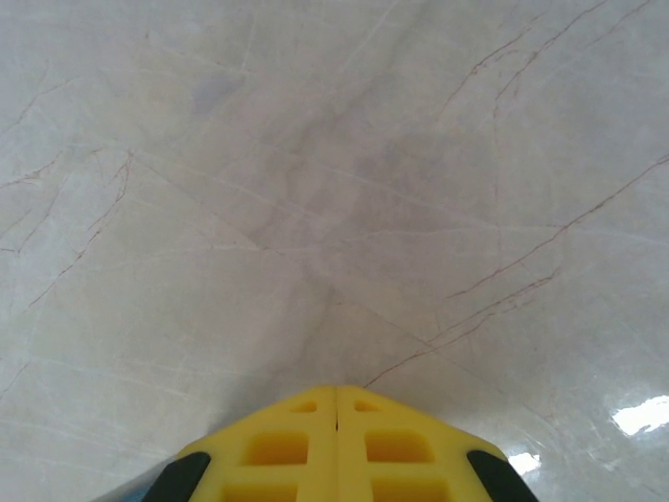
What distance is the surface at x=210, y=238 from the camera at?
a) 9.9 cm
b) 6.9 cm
a
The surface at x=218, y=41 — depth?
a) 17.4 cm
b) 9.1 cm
b
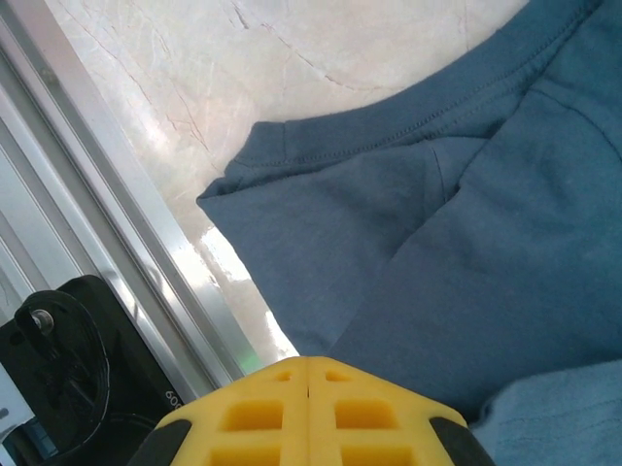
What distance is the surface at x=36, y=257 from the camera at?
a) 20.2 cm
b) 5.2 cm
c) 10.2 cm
a
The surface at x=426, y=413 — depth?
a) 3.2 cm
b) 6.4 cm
b
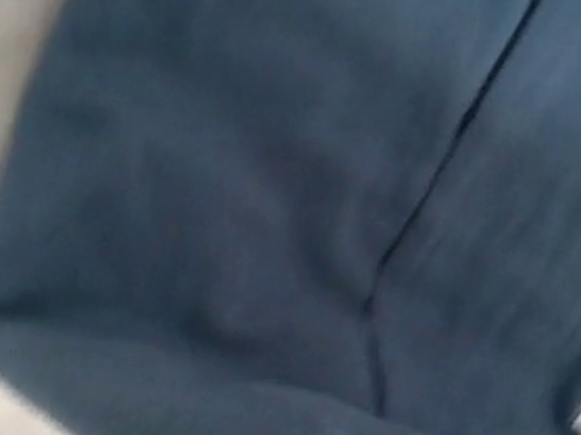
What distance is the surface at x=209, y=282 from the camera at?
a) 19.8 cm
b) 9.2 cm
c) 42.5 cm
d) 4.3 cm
a
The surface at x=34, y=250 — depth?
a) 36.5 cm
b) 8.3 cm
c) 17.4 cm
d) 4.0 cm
c
